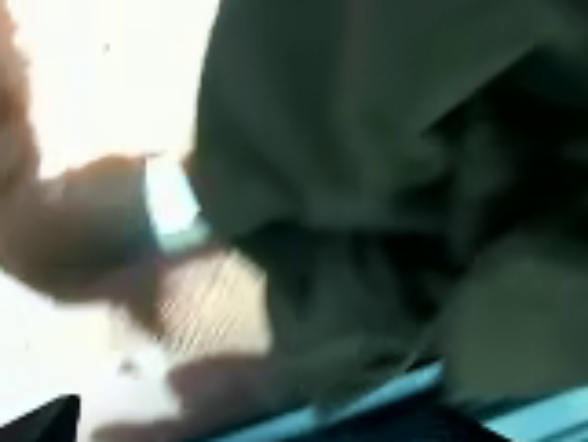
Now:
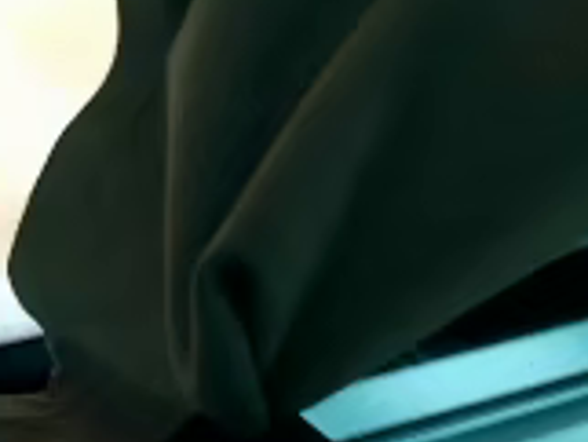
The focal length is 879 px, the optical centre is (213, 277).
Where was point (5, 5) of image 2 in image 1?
out of view
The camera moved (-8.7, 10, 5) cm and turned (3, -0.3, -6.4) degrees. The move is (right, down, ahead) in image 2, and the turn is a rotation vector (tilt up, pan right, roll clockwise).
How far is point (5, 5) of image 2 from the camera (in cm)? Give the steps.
Same point in image 1: out of view, so can't triangulate
Depth by eye ≈ 23.9 cm
